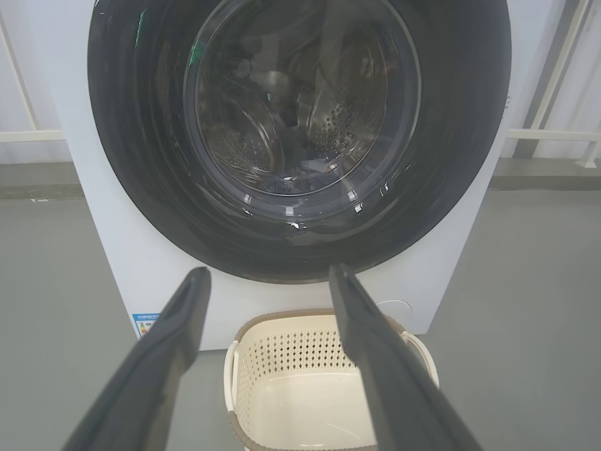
distant one of point 270,168, point 545,91	point 545,91
distant one of point 556,118, point 114,325	point 556,118
distant one of point 158,161, point 583,287	point 583,287
camera range to point 563,184	135.8 centimeters
point 545,91–point 114,325 distance	172.4 centimeters
